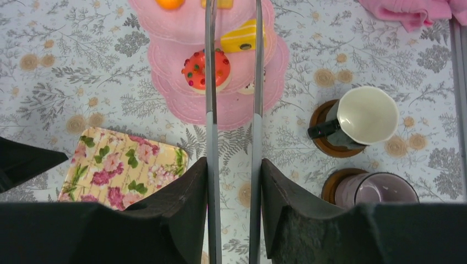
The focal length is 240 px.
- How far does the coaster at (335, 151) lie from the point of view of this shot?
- 16.6 inches.
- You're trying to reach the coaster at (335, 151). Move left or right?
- Right.
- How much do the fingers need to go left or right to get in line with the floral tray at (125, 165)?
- 8.0 inches to the left.
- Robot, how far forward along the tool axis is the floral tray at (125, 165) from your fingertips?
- 6.2 inches.
